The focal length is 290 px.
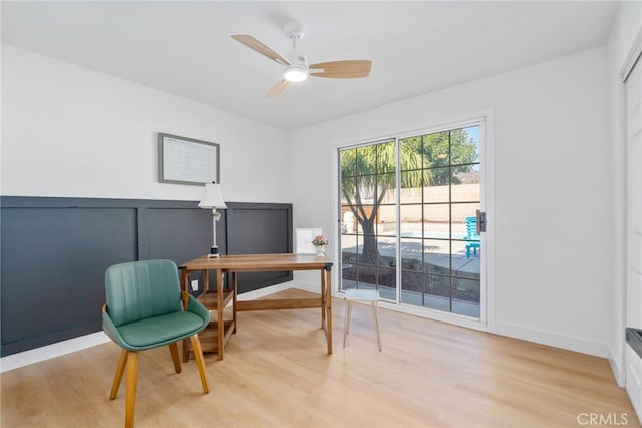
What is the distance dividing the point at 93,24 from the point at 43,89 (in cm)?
87

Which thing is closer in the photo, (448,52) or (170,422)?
(170,422)

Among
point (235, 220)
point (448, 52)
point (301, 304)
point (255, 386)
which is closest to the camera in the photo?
point (255, 386)

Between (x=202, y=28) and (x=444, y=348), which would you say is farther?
(x=444, y=348)

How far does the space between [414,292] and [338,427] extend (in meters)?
2.14

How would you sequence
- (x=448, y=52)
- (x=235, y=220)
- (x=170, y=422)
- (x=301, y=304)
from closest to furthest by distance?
1. (x=170, y=422)
2. (x=448, y=52)
3. (x=301, y=304)
4. (x=235, y=220)

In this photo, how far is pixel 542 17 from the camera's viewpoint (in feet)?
6.51

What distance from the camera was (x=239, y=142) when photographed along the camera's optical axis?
3.96 metres

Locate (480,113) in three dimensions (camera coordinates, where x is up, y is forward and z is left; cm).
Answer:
(102, 290, -162)

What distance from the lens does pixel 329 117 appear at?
404 centimetres

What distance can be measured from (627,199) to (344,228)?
2812 mm

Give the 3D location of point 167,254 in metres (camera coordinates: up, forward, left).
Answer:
(-0.45, 3.15, 1.70)

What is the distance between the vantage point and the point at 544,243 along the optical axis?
260 cm

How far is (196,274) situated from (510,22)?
3748 millimetres

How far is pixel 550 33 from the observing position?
2158 mm

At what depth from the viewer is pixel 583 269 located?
243cm

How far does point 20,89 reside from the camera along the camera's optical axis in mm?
2305

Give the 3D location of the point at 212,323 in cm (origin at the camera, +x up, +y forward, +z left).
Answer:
(-107, 282, 107)

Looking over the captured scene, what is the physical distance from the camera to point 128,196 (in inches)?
114

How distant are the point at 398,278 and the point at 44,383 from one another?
3353 mm

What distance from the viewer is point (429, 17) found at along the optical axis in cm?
197

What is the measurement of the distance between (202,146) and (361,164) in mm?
2069

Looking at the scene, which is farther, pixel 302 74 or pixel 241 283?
pixel 241 283
